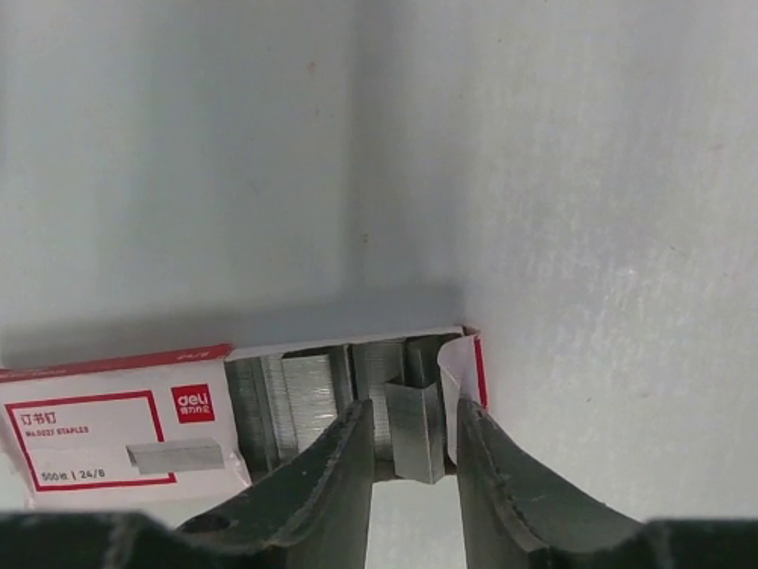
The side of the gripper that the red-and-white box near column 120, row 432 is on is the left.
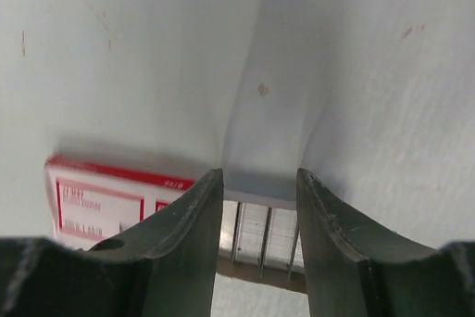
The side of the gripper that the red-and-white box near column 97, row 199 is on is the left.
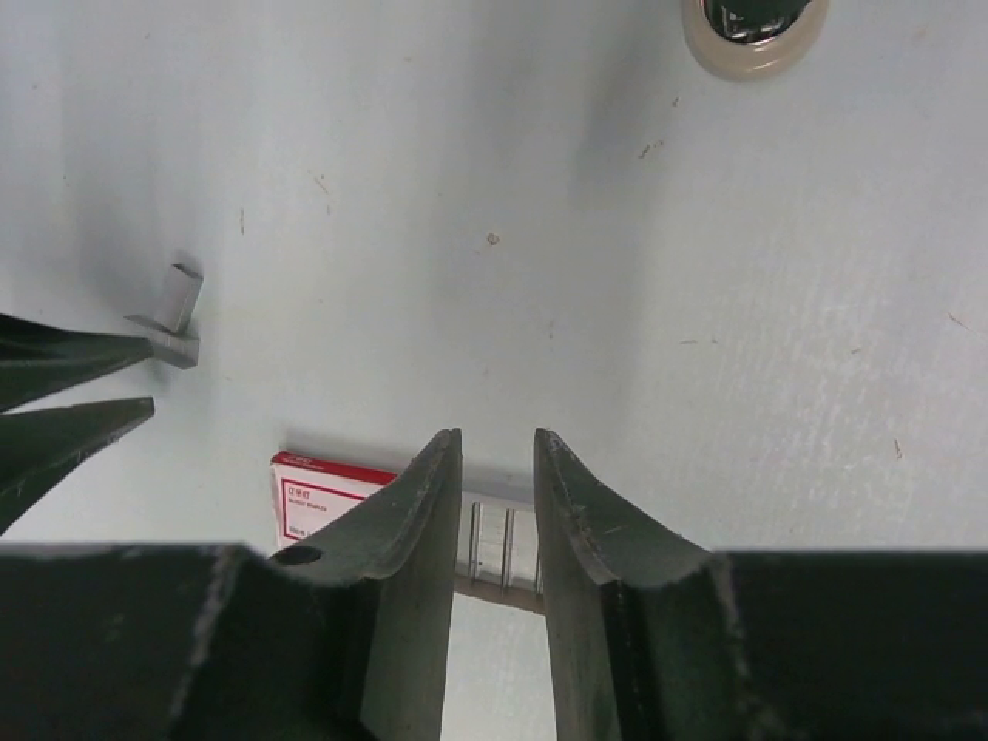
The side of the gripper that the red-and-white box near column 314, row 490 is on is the left.
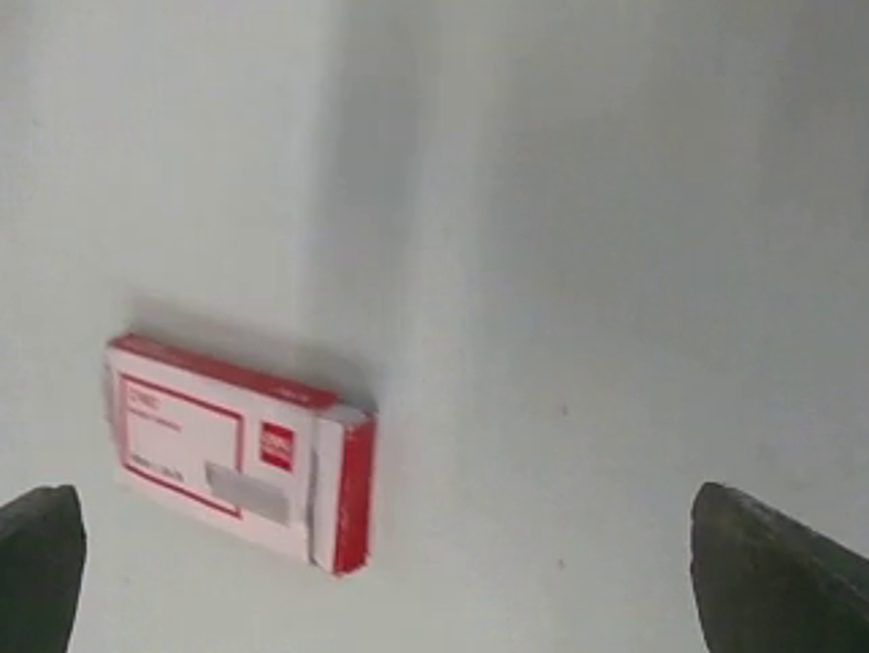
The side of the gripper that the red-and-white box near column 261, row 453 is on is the left.
